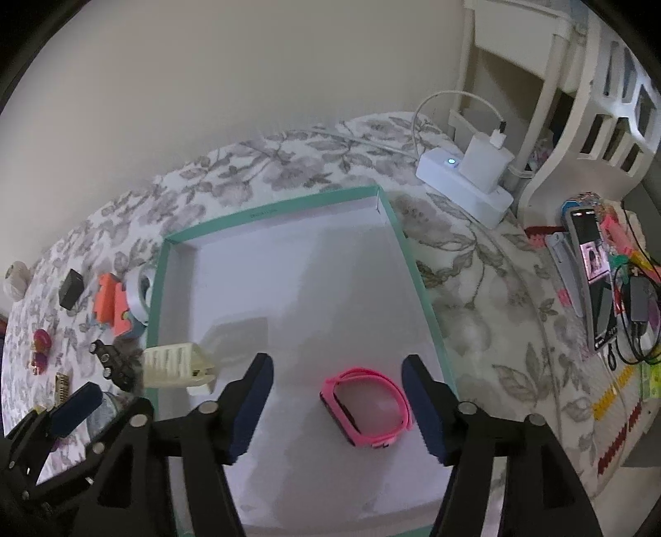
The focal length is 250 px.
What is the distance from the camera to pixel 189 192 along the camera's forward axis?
299 mm

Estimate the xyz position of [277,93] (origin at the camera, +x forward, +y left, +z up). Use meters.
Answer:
(0.308, 0.092, 0.316)

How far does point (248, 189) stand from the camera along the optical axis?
0.938 ft

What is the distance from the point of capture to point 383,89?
0.33 meters

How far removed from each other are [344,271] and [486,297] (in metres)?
0.13

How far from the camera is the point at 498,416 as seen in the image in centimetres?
15.7

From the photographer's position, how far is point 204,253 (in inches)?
9.58

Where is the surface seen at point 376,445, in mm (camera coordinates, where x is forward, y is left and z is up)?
(143, -27, -102)

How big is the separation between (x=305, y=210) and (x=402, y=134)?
22.5 cm

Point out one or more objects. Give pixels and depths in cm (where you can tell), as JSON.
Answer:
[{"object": "black block", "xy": [71, 287]}, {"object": "pink watch", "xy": [366, 407], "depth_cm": 17.0}, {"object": "white band", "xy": [139, 295]}, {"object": "cream ribbed clip", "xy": [176, 364], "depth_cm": 14.5}, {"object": "phone", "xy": [595, 281]}, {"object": "white charger", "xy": [471, 176], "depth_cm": 22.3}]

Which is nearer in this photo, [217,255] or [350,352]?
[350,352]

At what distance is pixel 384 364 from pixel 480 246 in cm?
15.7

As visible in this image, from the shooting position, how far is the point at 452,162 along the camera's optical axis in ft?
0.80

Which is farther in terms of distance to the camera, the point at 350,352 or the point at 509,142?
the point at 509,142

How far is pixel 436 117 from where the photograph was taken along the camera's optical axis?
389 mm

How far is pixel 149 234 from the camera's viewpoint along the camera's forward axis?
273mm

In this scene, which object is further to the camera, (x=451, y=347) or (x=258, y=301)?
(x=258, y=301)

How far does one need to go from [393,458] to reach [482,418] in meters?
0.12
